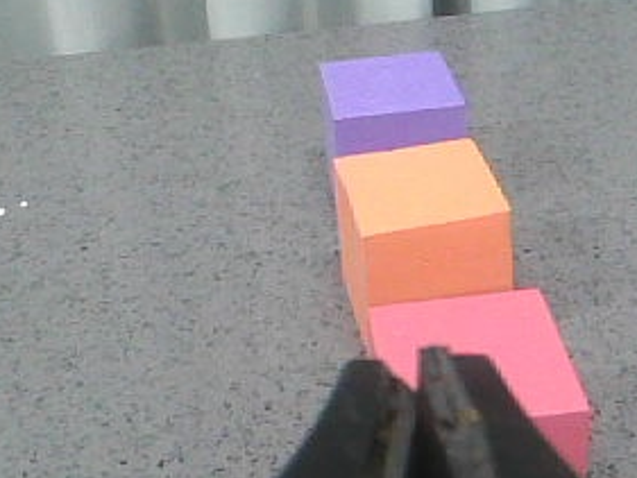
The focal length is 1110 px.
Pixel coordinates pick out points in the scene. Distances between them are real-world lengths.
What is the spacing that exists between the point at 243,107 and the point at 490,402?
0.53m

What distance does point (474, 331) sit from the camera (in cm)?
35.6

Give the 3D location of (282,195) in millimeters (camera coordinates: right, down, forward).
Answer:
(-18, -21, 547)

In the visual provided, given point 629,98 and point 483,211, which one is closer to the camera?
point 483,211

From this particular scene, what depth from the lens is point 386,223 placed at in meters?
0.41

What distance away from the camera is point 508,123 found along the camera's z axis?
0.59m

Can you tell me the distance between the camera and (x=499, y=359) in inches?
13.52

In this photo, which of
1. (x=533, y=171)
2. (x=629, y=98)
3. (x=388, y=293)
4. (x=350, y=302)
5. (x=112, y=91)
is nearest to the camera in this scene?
(x=388, y=293)

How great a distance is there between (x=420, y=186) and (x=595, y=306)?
0.09 meters

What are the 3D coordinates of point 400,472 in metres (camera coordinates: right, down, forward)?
(0.007, 0.021, 0.099)

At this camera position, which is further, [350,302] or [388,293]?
[350,302]

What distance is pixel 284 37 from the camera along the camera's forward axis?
2.294 ft

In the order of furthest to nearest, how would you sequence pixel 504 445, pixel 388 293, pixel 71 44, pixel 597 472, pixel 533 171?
pixel 71 44
pixel 533 171
pixel 388 293
pixel 597 472
pixel 504 445

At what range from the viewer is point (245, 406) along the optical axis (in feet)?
1.40

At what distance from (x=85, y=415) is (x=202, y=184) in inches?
6.44

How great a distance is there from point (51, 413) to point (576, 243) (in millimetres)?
233

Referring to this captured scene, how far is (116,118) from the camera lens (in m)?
0.63

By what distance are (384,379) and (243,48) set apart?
596 mm

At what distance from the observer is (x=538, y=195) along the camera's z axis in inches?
20.83

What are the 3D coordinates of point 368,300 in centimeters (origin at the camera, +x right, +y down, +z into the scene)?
(1.9, 2.3, 42.3)

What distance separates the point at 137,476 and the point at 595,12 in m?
0.45

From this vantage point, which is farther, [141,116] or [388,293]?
[141,116]

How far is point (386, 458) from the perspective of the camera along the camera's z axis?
0.319 feet
